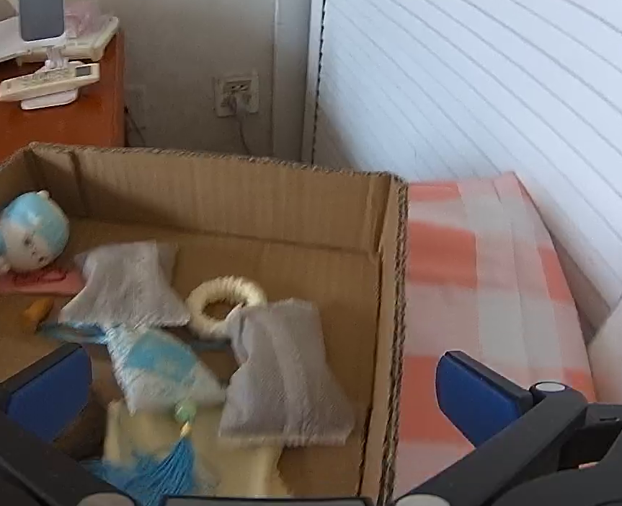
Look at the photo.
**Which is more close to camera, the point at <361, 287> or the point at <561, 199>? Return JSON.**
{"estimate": "point at <361, 287>"}

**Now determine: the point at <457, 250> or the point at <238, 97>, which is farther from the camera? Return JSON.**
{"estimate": "point at <238, 97>"}

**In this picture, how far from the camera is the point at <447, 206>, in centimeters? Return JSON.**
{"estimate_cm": 40.8}

